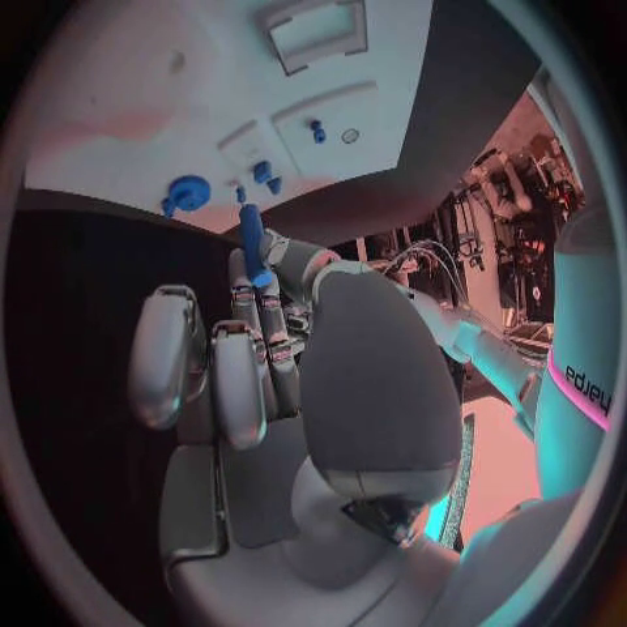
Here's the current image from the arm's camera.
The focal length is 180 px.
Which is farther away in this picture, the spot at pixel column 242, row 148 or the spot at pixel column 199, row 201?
The spot at pixel column 199, row 201.
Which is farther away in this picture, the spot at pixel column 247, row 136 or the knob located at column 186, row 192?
The knob located at column 186, row 192.
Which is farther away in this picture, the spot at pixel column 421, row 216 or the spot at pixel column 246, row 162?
The spot at pixel column 421, row 216.
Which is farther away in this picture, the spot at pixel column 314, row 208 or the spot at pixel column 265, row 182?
The spot at pixel column 314, row 208.
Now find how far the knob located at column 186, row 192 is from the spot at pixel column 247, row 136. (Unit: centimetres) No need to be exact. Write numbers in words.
Eleven centimetres.
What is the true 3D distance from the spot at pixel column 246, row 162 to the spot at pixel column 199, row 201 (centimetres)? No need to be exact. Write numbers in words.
Nine centimetres.
